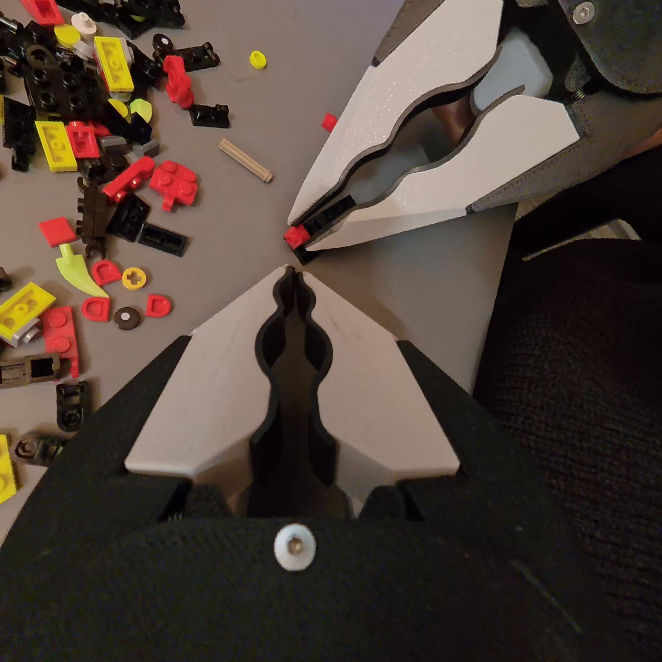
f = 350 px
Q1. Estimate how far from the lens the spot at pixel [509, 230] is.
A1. approx. 10.6 in

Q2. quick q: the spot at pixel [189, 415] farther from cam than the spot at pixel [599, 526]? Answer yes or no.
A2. no

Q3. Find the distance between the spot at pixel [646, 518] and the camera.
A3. approx. 5.9 in

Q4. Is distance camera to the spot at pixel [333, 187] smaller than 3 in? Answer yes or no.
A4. no

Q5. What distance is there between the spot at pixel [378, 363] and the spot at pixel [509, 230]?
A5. approx. 9.1 in

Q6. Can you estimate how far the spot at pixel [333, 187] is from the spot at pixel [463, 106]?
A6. approx. 3.5 in

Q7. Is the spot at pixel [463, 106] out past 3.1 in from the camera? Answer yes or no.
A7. yes

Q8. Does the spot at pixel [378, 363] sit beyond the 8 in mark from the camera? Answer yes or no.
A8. no

